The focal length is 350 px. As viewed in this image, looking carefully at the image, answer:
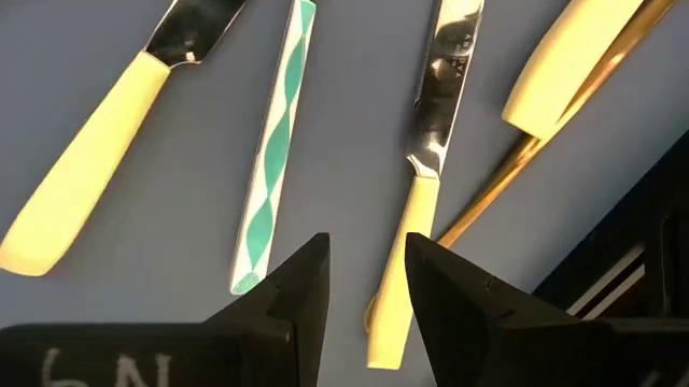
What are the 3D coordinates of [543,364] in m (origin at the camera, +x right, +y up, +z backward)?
(0.028, -0.024, -0.048)

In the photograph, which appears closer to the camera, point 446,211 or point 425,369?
point 446,211

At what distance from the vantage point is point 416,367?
0.21 metres

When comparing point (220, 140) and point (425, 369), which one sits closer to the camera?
point (220, 140)

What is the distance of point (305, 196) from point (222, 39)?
6.4 centimetres

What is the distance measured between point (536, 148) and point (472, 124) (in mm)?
26

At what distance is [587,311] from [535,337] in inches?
5.83

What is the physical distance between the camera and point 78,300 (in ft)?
0.54

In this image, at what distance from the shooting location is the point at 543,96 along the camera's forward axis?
0.380 ft

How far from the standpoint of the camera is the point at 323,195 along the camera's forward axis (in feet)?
0.47

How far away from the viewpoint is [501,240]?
6.36 inches

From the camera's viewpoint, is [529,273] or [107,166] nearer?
[107,166]

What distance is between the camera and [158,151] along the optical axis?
0.13 m

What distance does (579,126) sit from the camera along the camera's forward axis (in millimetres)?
134

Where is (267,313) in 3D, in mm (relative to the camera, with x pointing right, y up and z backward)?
(-13, -21, -60)

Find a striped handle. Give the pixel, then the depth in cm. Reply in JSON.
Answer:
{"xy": [273, 161], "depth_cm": 12.7}

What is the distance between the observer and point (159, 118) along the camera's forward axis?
12.3 centimetres

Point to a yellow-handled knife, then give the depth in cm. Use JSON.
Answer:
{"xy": [418, 204], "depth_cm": 14.1}

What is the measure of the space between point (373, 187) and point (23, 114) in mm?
127
